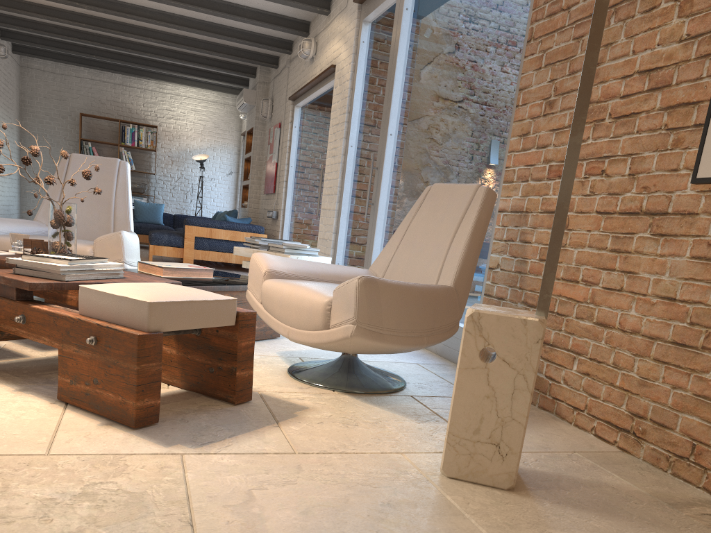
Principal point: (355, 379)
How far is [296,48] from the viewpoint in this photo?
776 cm

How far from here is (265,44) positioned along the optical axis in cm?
791

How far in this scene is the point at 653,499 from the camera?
1876 mm

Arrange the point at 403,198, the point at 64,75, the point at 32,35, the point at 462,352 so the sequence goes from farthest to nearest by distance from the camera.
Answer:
the point at 64,75 > the point at 32,35 > the point at 403,198 > the point at 462,352

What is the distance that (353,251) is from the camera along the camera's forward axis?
568 cm

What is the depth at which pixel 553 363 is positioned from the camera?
8.98 feet

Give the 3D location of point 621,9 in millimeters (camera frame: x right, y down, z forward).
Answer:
(1062, -1480, 2420)

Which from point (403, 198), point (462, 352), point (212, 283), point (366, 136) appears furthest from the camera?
point (366, 136)

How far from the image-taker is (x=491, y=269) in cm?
325

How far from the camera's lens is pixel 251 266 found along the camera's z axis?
3014 mm

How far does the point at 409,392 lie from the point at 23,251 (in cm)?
201

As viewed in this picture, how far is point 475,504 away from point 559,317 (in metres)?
1.33

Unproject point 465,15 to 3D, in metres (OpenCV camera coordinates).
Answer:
(0.69, -2.30, 3.82)

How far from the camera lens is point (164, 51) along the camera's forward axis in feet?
29.9

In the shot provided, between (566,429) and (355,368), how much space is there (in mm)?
979

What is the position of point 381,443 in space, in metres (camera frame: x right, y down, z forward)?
(0.09, 0.22, 2.07)

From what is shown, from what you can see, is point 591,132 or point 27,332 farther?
point 591,132

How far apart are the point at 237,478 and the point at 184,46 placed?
8536 millimetres

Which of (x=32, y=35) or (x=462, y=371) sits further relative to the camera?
(x=32, y=35)

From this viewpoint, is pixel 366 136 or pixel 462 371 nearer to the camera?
pixel 462 371

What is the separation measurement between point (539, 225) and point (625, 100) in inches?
25.2

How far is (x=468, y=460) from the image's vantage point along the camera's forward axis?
5.94 ft

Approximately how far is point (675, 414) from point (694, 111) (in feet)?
3.43
